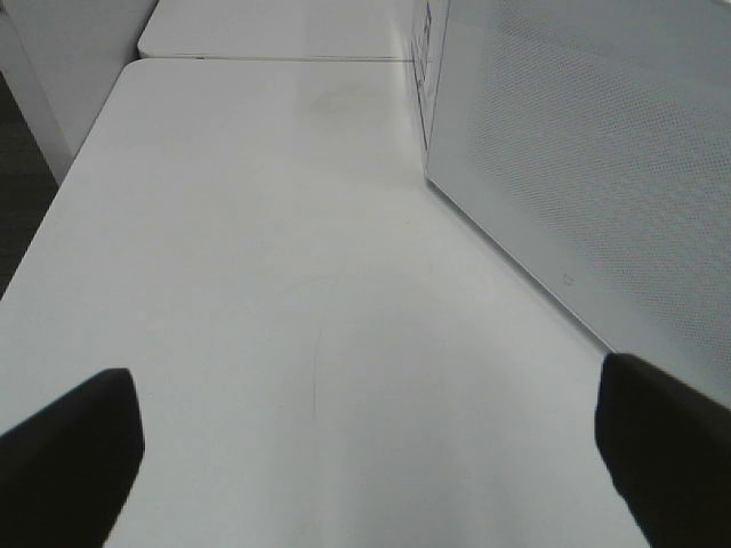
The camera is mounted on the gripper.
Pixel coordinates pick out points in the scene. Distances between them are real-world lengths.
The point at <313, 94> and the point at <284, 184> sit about 0.159m from each other.
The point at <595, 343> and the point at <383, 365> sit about 0.165m from each other.
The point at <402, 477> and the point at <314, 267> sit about 0.188m from each other.
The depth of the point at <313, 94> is 0.656m.
